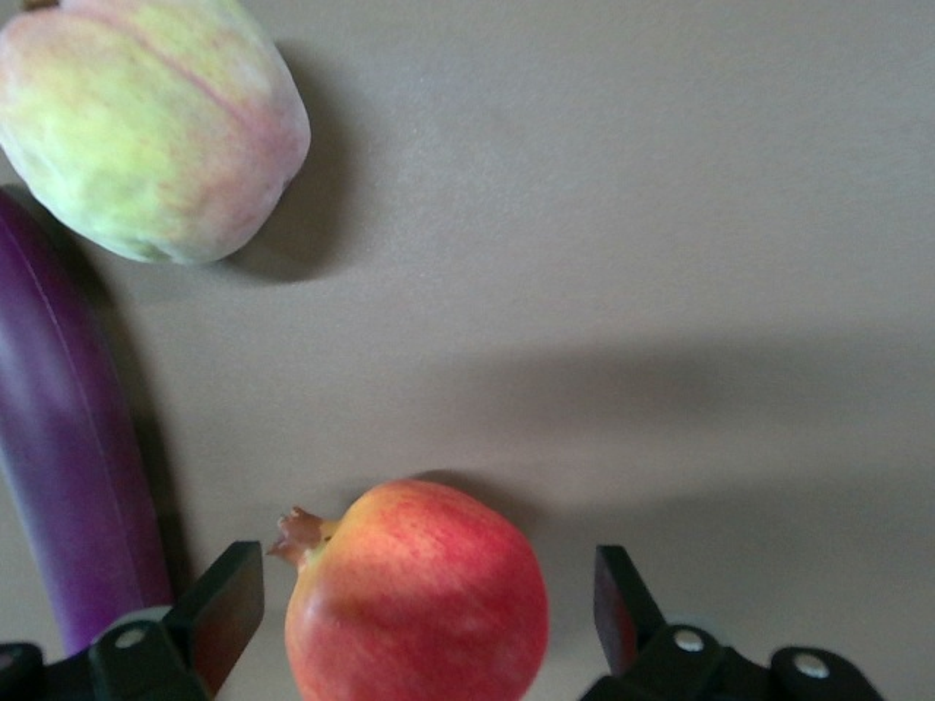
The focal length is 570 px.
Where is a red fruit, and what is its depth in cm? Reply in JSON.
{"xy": [417, 605], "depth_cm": 14.4}
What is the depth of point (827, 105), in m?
0.176
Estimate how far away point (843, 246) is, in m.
0.180
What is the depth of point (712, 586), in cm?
20.0
